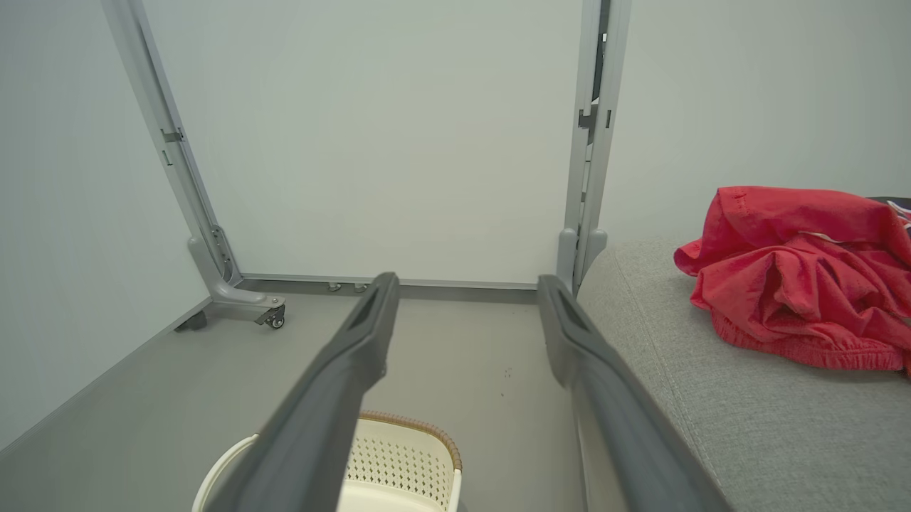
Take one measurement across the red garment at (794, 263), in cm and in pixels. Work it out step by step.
True span ≈ 13.5 cm
Edge pixels: (790, 358), (798, 190)
Span in pixels = √((798 - 790)² + (358 - 190)²) = 168 px
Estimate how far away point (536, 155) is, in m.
0.762
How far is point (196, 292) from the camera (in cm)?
88.3
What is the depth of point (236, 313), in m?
0.960
